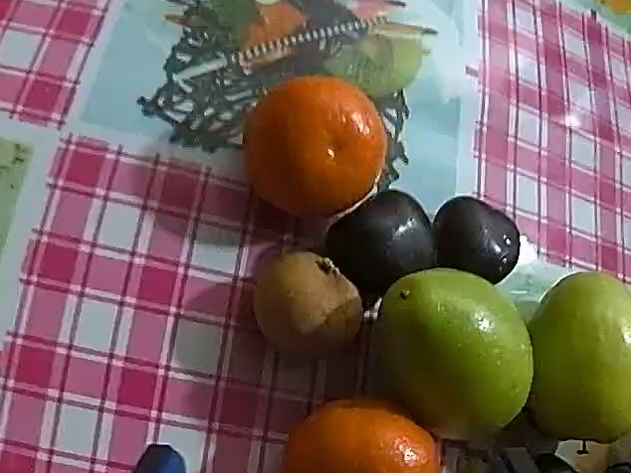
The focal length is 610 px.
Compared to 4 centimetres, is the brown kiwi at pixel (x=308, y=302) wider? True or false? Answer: False.
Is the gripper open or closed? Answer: It looks open, with its parts apart at the bottom edge of the photo.
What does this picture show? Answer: Several fruits, including orange, green, dark purple and brown ones, sit together on a pink and white checked tablecloth with printed pictures on it.
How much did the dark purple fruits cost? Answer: I can't tell their price from the photo.
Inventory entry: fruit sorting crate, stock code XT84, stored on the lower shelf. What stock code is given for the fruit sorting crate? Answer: The stock code is XT84.
